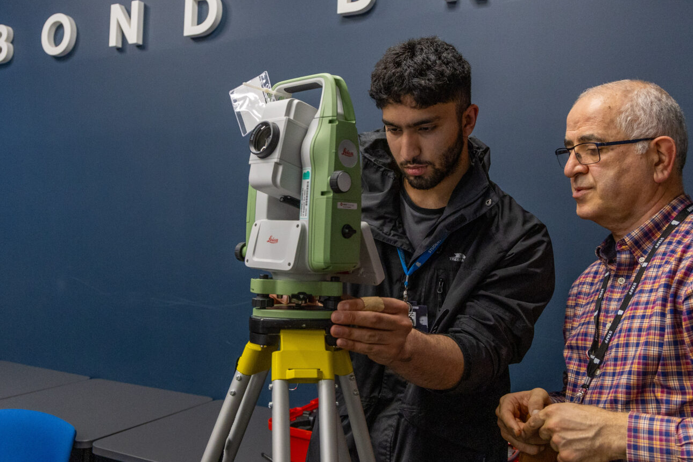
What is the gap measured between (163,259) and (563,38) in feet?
7.01

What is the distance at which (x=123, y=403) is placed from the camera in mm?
2978

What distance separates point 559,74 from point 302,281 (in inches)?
60.9

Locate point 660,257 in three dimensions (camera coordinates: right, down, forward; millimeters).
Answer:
(602, 48, 1268)

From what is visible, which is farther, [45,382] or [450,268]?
[45,382]

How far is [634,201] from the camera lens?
4.42ft

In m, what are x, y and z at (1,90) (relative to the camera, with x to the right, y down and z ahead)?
(-2.13, -0.87, 3.79)

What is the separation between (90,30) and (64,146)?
669mm

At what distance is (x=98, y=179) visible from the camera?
3.44 m

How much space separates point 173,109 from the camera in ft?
10.5

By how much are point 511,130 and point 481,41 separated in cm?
37

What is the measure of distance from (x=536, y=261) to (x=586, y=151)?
0.87 ft

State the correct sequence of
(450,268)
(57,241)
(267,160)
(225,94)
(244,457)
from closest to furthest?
(267,160) → (450,268) → (244,457) → (225,94) → (57,241)

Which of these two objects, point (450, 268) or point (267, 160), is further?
point (450, 268)

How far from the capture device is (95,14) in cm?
345

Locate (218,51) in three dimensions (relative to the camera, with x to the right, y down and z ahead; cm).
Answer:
(-63, -89, 307)

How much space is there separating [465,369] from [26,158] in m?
3.27

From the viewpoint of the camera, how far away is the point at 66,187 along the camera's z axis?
3548 mm

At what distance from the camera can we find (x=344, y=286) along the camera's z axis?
1.54 meters

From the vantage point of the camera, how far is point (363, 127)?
268cm

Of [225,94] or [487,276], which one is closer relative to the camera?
[487,276]

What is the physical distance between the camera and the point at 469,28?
2474mm

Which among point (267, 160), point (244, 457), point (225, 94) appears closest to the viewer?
point (267, 160)
